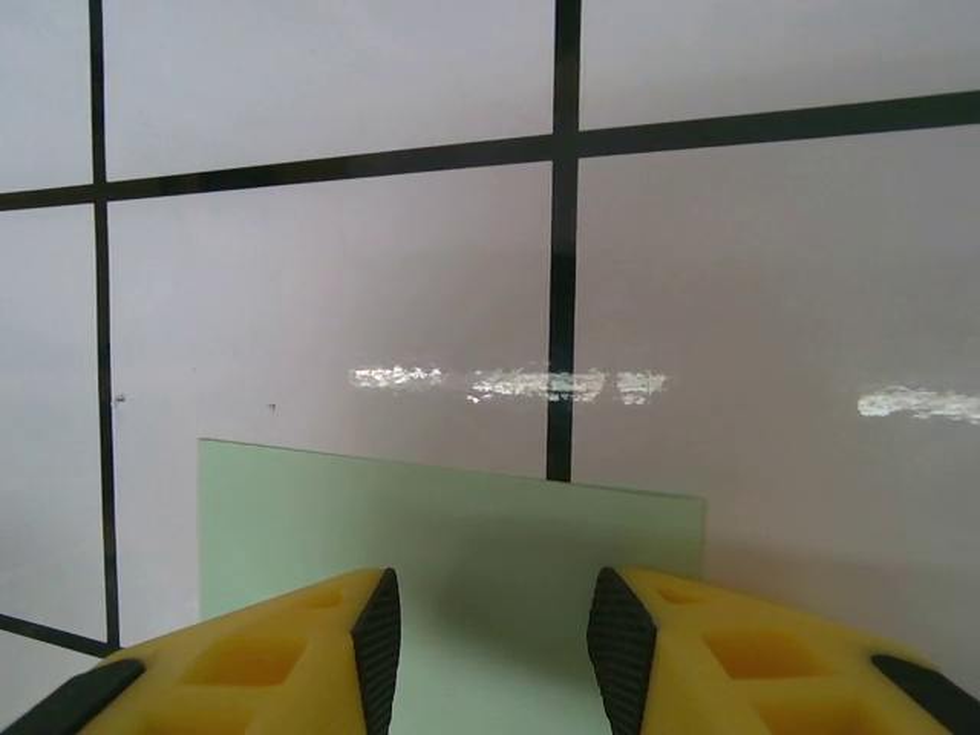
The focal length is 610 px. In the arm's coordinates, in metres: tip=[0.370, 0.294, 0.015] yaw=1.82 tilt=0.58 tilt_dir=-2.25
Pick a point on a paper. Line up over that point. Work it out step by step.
Paper: pixel (461, 536)
Spot straight below the gripper: (512, 587)
Error right in the picture ≈ -0.008 m
Error up in the picture ≈ 0.007 m
Picture right, in the arm's axes = (cos(yaw), sin(yaw)) = (cos(1.82), sin(1.82)) = (-0.247, 0.969)
Picture up, in the arm's axes = (-sin(yaw), cos(yaw)) = (-0.969, -0.247)
Move = error right * picture right + error up * picture up = -0.008 * (-0.247, 0.969) + 0.007 * (-0.969, -0.247) = (-0.005, -0.009) m
Goal = tip + move = (0.370, 0.294) + (-0.005, -0.009) = (0.365, 0.285) m
Length of the move = sqrt((-0.005)^2 + (-0.009)^2) = 0.010 m
Lined up already (within 0.02 m)? 0.010 < 0.02, so yes
